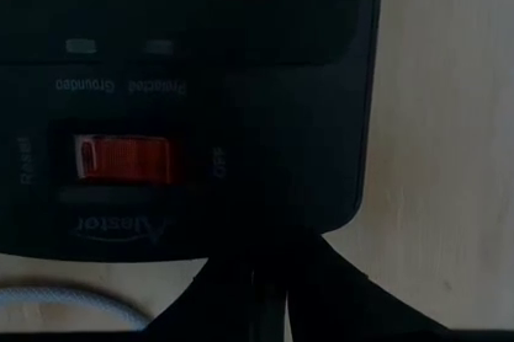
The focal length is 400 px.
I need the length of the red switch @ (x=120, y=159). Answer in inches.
0.8 inches or so.
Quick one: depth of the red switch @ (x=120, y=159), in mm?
The depth is 81 millimeters.
